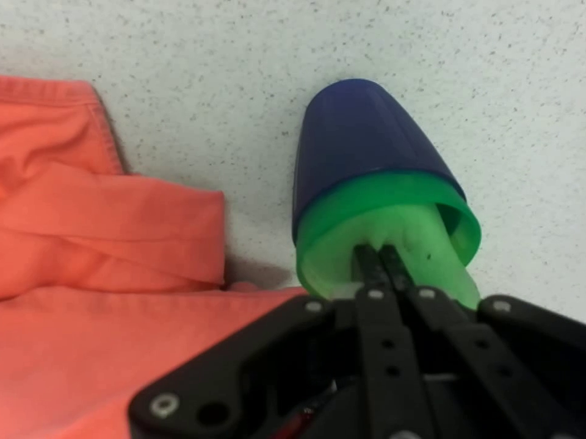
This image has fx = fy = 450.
The spot at (48, 146) vs the spot at (396, 391): is the first one farther from the camera?

yes

Estimate the camera's range to the spot at (419, 85). Answer in a sentence.

The spot at (419, 85) sits about 251 millimeters away.

Let me know the depth of the spot at (276, 218). Answer in a sentence.

It's 294 millimeters away.

